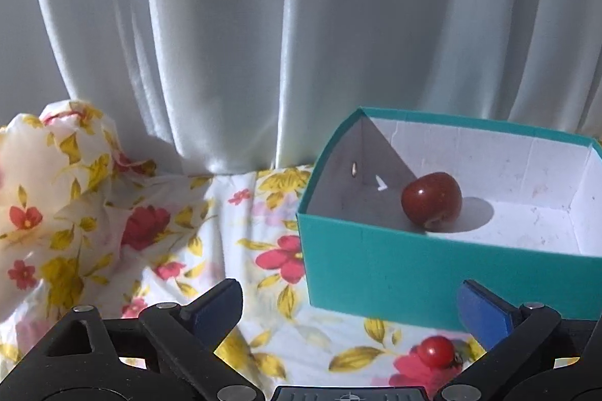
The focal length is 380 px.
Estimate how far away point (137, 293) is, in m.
0.346
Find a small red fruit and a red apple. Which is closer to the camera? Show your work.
Small red fruit: pixel (436, 351), depth ≈ 27.4 cm
Red apple: pixel (431, 199), depth ≈ 38.7 cm
Comparison: 27.4 < 38.7
Closer to the camera: small red fruit
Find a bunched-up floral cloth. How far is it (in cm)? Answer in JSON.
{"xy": [26, 212], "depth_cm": 27.9}
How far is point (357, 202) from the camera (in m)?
0.460
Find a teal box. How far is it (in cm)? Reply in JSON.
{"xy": [449, 269], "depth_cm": 26.4}
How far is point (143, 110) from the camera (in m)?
0.463
